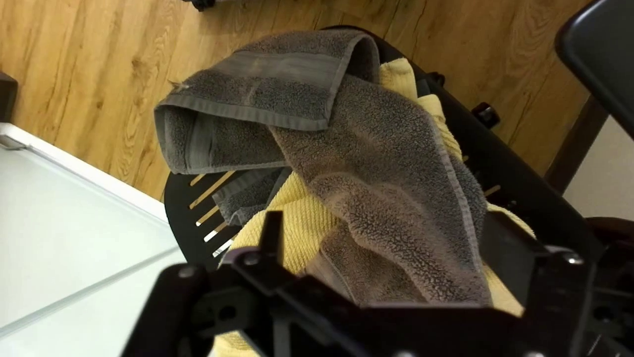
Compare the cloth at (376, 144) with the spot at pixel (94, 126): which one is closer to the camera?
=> cloth at (376, 144)
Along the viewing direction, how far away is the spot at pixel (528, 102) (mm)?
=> 944
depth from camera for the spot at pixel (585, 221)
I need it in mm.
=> 404
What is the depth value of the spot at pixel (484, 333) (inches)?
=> 3.4
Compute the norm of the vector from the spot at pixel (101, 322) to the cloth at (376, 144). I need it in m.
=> 0.622
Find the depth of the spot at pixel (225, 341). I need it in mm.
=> 461
